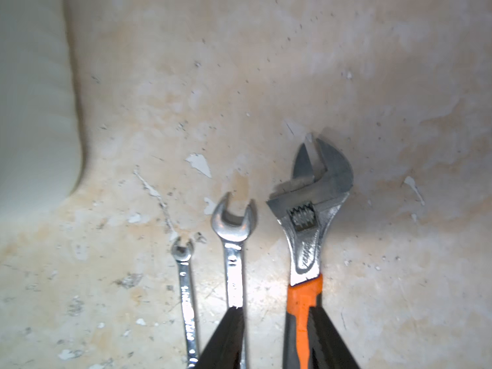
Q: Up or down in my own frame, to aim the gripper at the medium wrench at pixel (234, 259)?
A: down
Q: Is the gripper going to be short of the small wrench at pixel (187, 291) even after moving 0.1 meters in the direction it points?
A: no
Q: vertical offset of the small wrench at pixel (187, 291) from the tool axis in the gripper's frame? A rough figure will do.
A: 0.05 meters down
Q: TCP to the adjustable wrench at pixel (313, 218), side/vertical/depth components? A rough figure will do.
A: 0.03 meters to the right / 0.01 meters up / 0.06 meters forward
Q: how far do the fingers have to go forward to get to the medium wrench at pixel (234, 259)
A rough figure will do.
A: 0.06 meters
